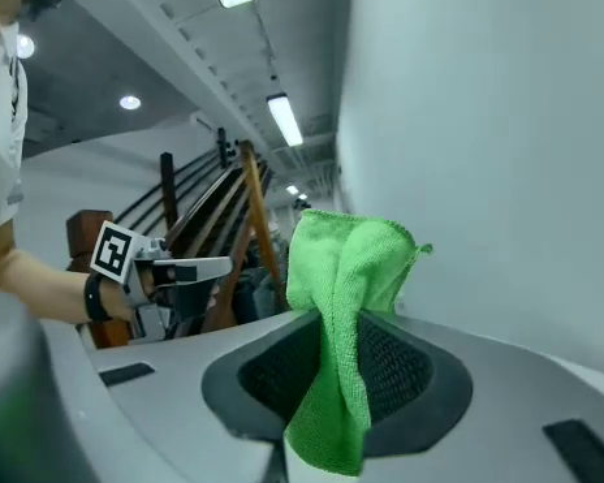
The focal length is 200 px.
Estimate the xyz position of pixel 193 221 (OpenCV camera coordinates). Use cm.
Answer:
(-80.4, -12.6, 139.6)

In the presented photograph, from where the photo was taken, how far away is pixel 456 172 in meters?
0.385

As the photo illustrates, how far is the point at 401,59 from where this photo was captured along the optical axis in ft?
1.397

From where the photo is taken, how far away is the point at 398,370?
68mm

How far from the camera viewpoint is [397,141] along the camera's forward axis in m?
0.686

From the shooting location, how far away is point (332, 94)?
1978 millimetres

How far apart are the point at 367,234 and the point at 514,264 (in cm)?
41.7

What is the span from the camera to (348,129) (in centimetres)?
159.9

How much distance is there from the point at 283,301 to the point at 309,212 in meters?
2.680

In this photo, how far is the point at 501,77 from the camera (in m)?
0.150

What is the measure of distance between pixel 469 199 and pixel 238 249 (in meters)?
2.091

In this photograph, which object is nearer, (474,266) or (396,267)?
(396,267)

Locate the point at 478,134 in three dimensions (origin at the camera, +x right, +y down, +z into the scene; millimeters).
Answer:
(363, -219, 265)

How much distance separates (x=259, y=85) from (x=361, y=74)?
4.501 ft

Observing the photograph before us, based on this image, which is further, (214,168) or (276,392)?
(214,168)

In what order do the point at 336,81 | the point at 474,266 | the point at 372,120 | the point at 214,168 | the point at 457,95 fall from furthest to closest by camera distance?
the point at 214,168, the point at 336,81, the point at 372,120, the point at 474,266, the point at 457,95

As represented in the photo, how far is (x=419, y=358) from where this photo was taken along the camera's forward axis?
58mm

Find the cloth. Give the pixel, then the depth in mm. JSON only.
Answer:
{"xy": [339, 318], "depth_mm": 106}
